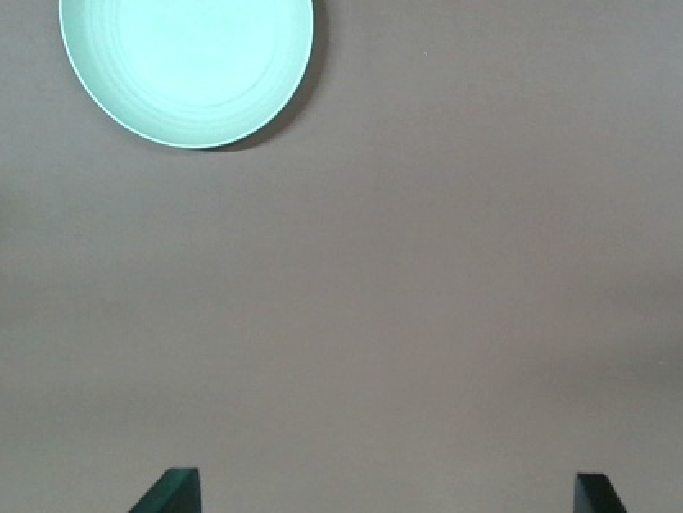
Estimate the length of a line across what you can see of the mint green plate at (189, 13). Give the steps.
Real size ≈ 22.6 cm
Opposite edges: (59, 13), (312, 13)
Size in the image = 312 - 59 = 253 px
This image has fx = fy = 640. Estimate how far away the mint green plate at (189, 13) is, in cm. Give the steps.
Depth = focal length × real size / size in the image = 640 × 22.6 / 253 = 57.2 cm
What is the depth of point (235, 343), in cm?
63.8
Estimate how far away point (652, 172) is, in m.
0.60
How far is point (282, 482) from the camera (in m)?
0.67
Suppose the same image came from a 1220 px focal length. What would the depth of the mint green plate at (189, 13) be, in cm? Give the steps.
Depth = focal length × real size / size in the image = 1220 × 22.6 / 253 = 109.0 cm
